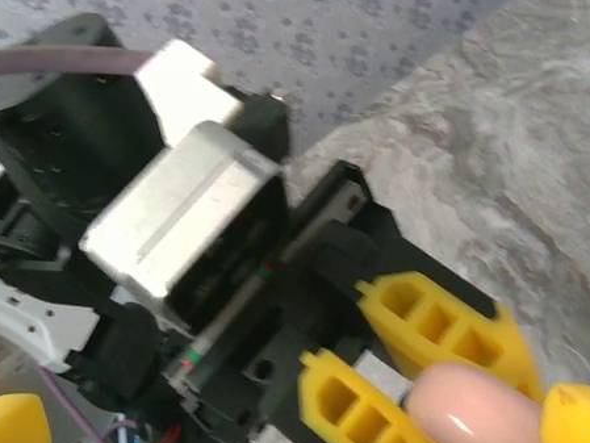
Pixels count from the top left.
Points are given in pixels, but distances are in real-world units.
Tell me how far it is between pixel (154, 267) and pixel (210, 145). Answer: 2.9 cm
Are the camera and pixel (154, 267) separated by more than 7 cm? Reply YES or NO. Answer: YES
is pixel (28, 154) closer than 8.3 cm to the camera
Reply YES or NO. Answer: NO
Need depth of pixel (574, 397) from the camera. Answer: 8.4 cm
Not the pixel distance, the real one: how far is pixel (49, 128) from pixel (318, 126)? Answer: 64.2 cm
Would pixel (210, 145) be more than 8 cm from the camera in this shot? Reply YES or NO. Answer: YES
